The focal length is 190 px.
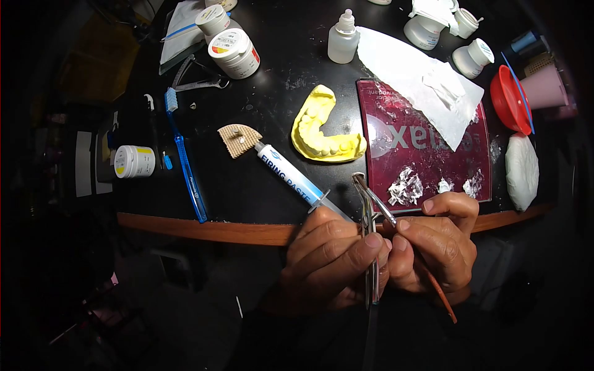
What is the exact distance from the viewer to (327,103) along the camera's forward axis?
0.570ft

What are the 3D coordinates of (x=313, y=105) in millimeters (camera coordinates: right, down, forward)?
(16, -86, 175)

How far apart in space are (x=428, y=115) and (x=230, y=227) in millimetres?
255

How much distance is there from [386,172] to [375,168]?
0.01m

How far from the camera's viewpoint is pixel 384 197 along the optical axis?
178 millimetres

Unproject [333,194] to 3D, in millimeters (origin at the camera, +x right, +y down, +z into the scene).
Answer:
(37, 3, 191)

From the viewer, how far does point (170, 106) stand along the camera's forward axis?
0.618ft

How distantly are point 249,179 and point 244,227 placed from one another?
0.174 ft

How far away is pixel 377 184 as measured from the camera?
6.96 inches

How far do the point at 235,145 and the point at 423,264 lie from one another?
0.684 feet

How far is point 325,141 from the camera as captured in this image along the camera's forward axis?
0.18 metres

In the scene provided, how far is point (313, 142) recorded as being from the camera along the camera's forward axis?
180 mm

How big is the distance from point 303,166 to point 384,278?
13.0cm

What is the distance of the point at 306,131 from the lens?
0.17 metres

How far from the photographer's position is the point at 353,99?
180 mm

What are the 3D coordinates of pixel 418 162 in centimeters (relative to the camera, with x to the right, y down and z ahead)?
(12.7, -3.1, 16.9)

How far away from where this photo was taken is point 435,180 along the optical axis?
0.17 metres

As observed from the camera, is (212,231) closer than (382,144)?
No

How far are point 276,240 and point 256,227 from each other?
2.7cm
